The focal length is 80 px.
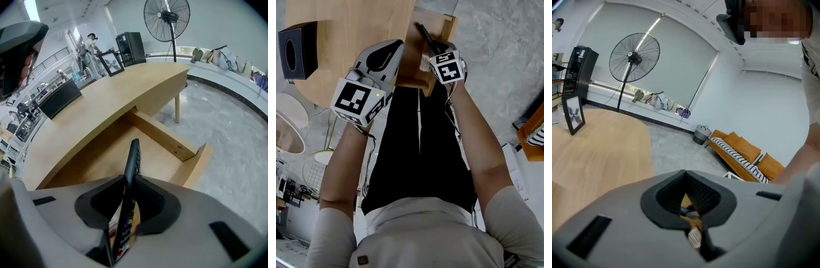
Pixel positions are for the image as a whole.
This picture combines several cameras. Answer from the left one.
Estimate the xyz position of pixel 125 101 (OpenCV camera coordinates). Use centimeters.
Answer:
(-1.8, -6.8, 15.5)

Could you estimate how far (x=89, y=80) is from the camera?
8.847 feet

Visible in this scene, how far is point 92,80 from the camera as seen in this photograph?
2.497 metres

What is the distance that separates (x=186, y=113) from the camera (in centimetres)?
71.4

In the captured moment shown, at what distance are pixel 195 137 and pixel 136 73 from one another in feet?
2.040

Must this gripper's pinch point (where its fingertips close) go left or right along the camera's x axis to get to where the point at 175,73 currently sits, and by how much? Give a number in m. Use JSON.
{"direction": "right", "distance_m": 0.160}

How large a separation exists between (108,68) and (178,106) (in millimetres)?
600

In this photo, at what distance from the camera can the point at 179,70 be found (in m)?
0.237

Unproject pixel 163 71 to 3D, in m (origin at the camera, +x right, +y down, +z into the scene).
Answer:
(0.123, -0.257, 0.258)

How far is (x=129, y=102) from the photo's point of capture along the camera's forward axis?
0.150 m

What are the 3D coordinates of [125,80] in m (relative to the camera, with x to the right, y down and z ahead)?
(-0.028, -0.197, 0.254)

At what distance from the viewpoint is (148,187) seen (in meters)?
0.082

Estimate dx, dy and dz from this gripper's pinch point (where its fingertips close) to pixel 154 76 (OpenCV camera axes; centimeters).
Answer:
(8.3, -24.5, 11.7)

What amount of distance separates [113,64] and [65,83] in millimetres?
283

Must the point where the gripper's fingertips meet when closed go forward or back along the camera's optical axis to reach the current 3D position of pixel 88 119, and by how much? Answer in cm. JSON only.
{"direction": "forward", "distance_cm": 4.3}

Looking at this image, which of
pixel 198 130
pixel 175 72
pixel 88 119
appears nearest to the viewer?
pixel 88 119

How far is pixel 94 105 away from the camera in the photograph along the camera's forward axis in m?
0.188

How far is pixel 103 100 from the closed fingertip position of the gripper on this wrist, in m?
0.177

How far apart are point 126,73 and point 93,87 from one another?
18.1cm

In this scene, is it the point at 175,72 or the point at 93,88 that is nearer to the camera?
the point at 175,72

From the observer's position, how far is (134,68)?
395 mm

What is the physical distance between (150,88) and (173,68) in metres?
0.254

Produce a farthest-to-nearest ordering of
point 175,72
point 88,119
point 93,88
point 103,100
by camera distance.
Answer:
1. point 93,88
2. point 175,72
3. point 103,100
4. point 88,119

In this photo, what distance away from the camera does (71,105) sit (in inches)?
10.38

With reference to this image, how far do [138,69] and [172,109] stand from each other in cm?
59.1

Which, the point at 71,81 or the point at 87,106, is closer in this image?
the point at 87,106
